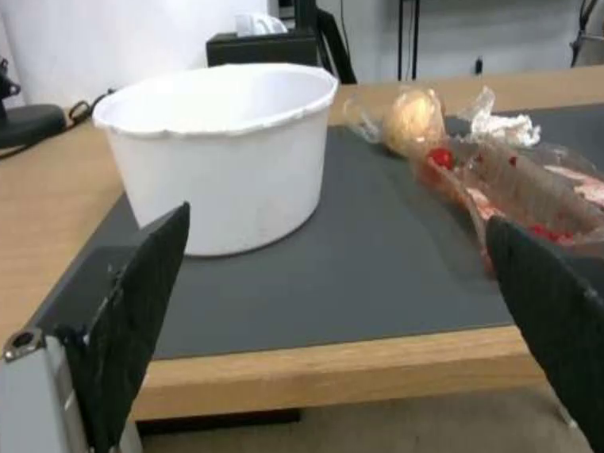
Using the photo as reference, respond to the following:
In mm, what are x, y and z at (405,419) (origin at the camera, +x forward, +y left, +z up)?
(1148, -312, -432)

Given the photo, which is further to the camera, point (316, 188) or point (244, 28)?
point (244, 28)

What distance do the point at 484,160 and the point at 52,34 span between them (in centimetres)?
89.9

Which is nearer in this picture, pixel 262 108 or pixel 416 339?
pixel 416 339

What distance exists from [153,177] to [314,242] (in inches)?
5.80

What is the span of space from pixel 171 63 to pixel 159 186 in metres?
0.636

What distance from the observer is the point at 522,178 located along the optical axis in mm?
355

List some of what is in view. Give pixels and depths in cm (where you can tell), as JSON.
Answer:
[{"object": "knotted bag", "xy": [413, 120], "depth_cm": 47.8}, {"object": "crumpled tissue", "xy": [509, 128], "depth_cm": 49.3}, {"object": "clear hinged tray", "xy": [560, 195]}]

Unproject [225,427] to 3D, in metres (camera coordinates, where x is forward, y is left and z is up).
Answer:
(1.162, 0.231, -0.453)

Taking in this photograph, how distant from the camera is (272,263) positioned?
0.340 meters

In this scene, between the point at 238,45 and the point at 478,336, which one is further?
the point at 238,45

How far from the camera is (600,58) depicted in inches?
71.66

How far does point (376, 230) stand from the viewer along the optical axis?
1.241 feet

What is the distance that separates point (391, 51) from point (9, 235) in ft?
9.761

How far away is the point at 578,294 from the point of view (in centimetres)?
8.7

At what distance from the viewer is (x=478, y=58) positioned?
9.988 feet

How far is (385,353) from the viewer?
26.1 centimetres

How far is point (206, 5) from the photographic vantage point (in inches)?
33.22
